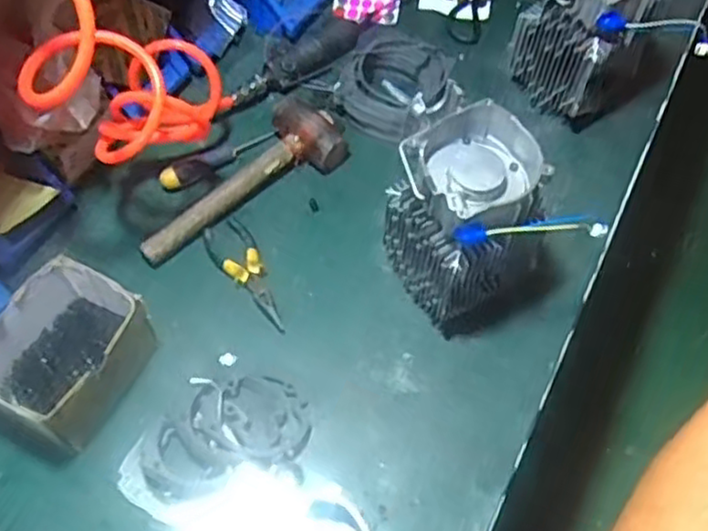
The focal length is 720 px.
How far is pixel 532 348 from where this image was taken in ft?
2.572

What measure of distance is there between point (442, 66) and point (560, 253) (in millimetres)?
282

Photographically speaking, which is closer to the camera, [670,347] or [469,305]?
[469,305]

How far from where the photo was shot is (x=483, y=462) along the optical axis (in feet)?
2.356

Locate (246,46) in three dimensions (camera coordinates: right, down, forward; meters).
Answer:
(-0.148, -0.302, 0.992)

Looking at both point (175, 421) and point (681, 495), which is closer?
point (681, 495)

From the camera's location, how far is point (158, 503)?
67.5 centimetres

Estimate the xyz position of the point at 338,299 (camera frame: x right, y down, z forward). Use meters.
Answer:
(-0.018, 0.038, 0.800)

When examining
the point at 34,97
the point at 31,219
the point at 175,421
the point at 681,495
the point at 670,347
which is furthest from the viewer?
the point at 670,347

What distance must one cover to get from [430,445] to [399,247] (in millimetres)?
204

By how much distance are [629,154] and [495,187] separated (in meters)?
0.353

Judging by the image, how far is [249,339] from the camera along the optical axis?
2.493 ft

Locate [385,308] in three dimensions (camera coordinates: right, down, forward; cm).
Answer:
(3.5, 4.8, 80.0)

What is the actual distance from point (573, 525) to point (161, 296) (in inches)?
43.56

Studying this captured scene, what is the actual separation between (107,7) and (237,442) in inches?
19.25

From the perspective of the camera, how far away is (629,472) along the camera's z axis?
4.802ft

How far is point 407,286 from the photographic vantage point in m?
0.785

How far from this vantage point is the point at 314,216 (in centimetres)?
85.7

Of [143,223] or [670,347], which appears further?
[670,347]

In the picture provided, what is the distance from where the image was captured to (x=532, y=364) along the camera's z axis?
0.776 metres

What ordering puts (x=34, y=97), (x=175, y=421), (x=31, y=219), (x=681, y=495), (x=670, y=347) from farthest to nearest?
(x=670, y=347) > (x=31, y=219) > (x=175, y=421) > (x=34, y=97) > (x=681, y=495)

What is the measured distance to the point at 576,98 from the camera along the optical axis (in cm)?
88.4

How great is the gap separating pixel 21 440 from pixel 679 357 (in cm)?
173.6
